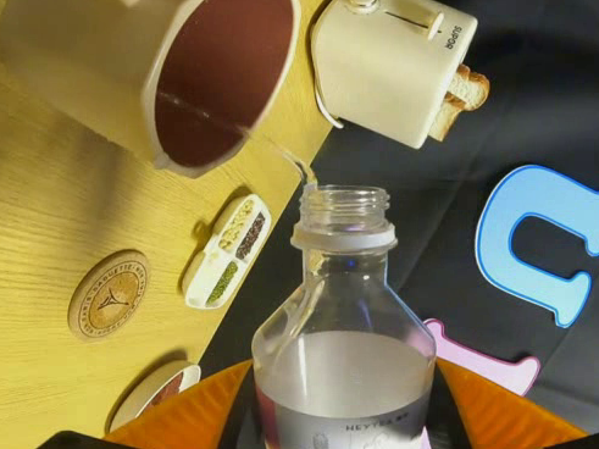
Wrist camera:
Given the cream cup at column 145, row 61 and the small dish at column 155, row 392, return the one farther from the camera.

the small dish

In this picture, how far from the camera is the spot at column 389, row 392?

10.2 cm

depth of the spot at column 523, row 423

8.4 cm

